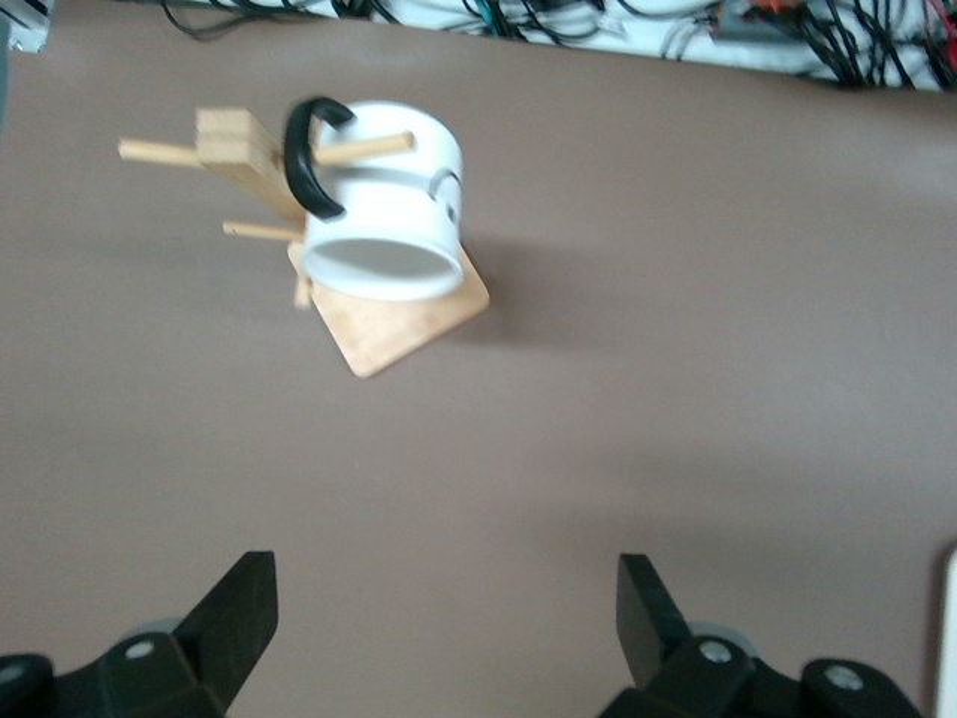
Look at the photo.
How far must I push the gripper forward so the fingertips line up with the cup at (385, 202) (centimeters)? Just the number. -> 15.3
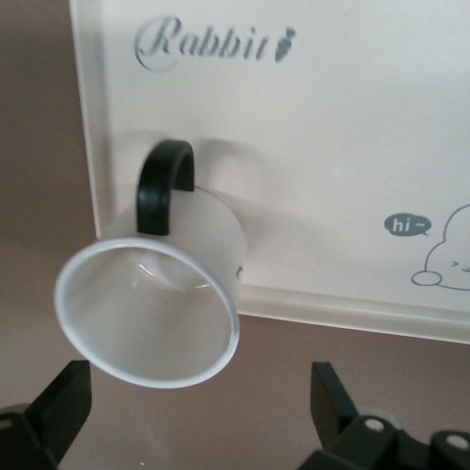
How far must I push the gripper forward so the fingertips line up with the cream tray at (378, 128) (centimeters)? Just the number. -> 5.7
